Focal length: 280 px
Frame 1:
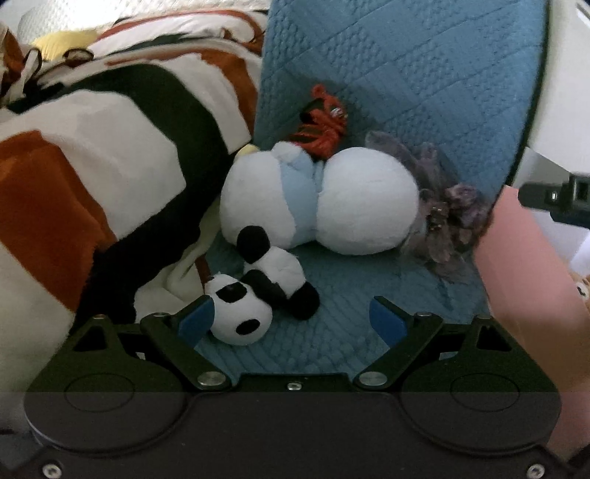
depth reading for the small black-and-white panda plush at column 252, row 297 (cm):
21
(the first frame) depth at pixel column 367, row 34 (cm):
26
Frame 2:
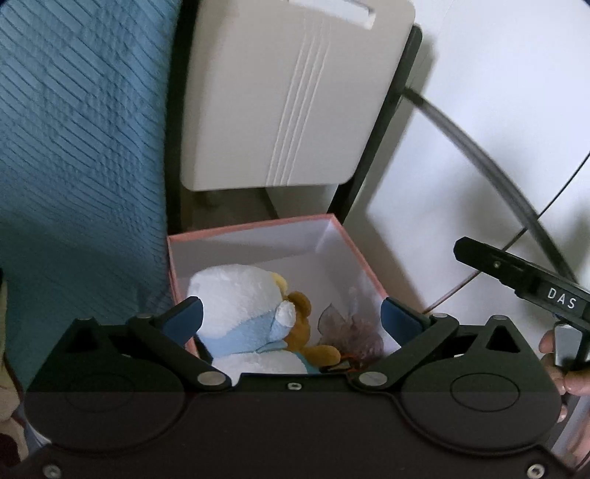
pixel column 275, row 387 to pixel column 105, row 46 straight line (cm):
30
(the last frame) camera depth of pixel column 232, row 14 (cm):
21
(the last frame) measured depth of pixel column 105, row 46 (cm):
16
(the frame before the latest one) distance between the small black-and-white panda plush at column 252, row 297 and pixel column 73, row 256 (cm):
14
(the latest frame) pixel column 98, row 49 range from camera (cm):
16
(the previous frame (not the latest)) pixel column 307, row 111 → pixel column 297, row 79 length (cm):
5
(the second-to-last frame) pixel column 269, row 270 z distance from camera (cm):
25
